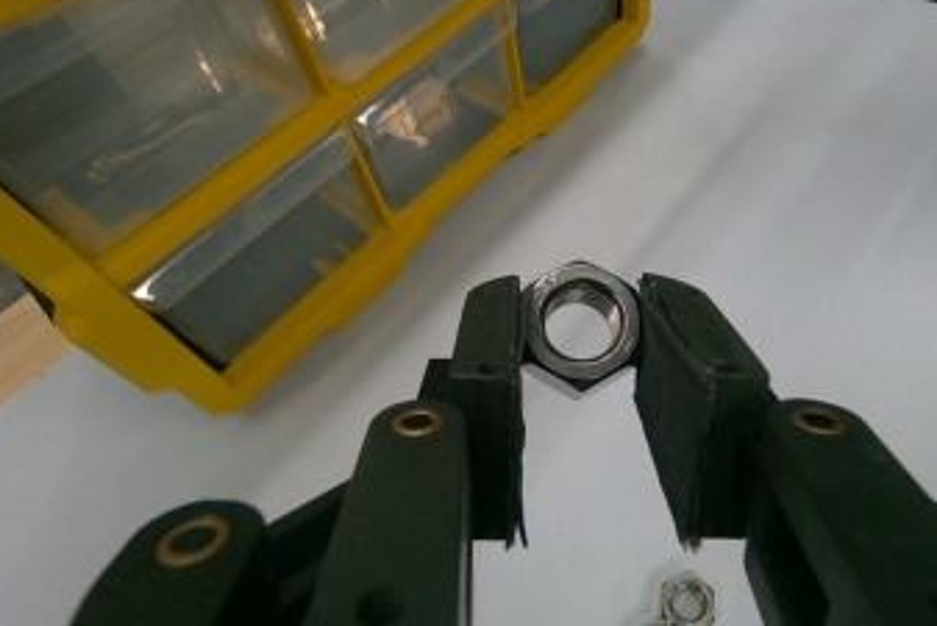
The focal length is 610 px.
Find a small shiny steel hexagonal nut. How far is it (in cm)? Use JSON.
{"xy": [576, 285], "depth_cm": 9.7}
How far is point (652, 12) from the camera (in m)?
0.478
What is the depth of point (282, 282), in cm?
31.6
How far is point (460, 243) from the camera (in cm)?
37.3
